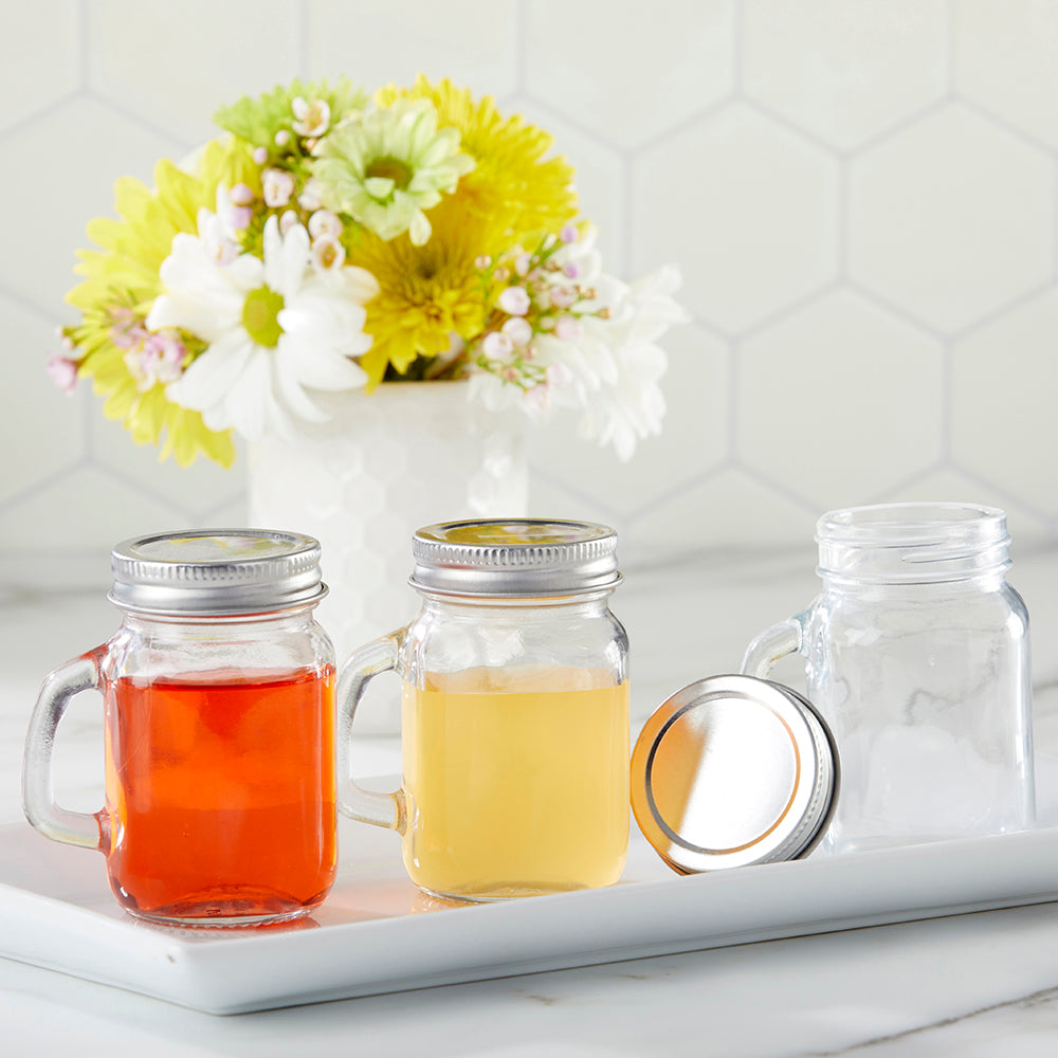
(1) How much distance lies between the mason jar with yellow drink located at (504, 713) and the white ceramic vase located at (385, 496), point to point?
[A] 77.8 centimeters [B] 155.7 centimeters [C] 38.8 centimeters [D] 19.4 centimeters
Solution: [D] 19.4 centimeters
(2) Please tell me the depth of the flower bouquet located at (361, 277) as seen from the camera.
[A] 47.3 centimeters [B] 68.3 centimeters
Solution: [B] 68.3 centimeters
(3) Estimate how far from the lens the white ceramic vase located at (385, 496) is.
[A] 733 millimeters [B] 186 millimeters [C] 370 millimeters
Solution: [A] 733 millimeters
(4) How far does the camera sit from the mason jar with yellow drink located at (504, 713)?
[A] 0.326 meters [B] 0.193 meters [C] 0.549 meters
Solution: [C] 0.549 meters
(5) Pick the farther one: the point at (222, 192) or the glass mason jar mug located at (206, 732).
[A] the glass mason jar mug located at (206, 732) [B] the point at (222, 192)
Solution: [B] the point at (222, 192)
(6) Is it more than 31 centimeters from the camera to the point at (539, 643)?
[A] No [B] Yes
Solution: [B] Yes
